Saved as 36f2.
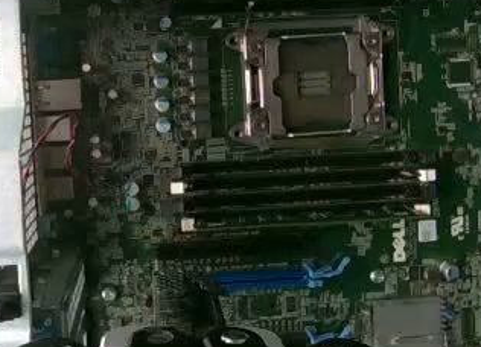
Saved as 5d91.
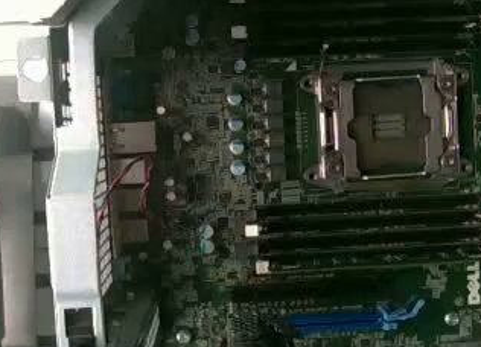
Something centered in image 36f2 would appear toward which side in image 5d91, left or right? right
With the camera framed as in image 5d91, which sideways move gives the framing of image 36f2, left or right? right
